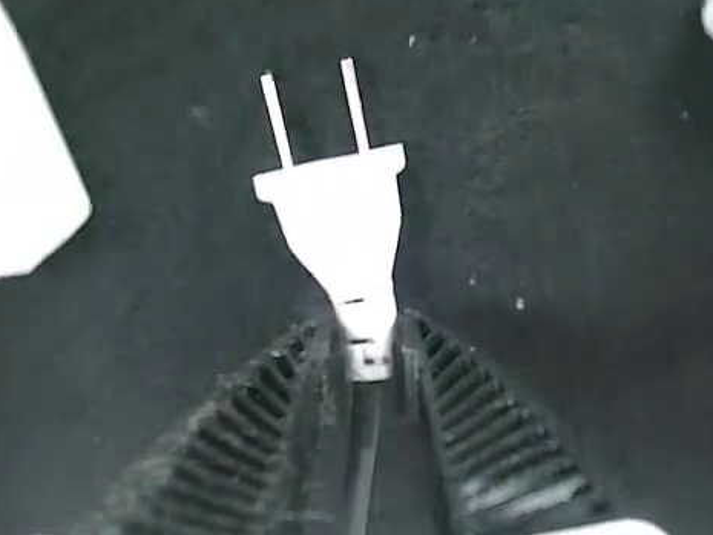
[request] Give me the depth of the white two-prong plug near column 335, row 192. In centimetres, please.
[reply] 11.8 cm
[request] Depth check: is pixel column 341, row 292 in front of pixel column 229, row 457 from the camera's point of view?
[reply] No
[request] Nearer to camera: pixel column 522, row 158, or pixel column 235, row 331?
[reply] Pixel column 522, row 158
[request] Which sits closer to the camera, pixel column 558, row 143 or pixel column 220, row 526, in this frame?
[reply] Pixel column 220, row 526
